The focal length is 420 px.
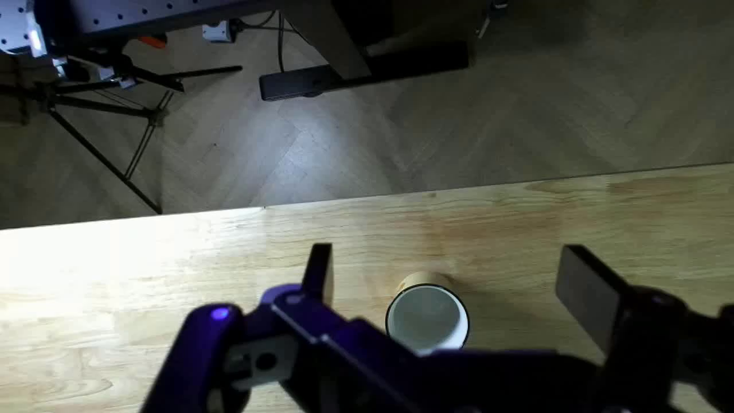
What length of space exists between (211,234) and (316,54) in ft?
2.64

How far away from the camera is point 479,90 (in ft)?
3.94

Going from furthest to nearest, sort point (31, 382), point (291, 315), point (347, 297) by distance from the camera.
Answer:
1. point (31, 382)
2. point (347, 297)
3. point (291, 315)

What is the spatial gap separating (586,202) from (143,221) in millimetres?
606

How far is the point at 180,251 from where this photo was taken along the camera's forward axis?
0.61 metres

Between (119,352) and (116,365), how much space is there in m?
0.02

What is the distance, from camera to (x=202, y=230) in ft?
1.96

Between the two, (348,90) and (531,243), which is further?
(348,90)

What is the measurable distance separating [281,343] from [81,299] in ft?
2.21

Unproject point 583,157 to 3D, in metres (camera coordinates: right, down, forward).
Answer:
(0.599, -0.143, 1.178)

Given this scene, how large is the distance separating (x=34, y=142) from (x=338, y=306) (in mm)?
1385

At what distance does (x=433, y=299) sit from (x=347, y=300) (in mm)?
118

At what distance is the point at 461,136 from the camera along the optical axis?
1215 mm

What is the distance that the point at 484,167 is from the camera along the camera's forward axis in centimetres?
121.3

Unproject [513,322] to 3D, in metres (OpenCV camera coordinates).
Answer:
(0.191, 0.151, 0.558)

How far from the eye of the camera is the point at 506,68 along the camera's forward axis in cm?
118.6

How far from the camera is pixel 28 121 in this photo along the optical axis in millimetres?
1391

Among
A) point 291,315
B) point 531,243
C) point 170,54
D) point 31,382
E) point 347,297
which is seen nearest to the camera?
point 291,315

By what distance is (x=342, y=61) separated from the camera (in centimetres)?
94.1

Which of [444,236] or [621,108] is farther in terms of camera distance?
[621,108]

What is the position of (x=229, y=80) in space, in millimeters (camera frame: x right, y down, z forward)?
(-427, -389, 1279)

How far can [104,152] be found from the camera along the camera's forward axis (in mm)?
1351

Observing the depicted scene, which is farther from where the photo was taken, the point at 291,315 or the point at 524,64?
the point at 524,64
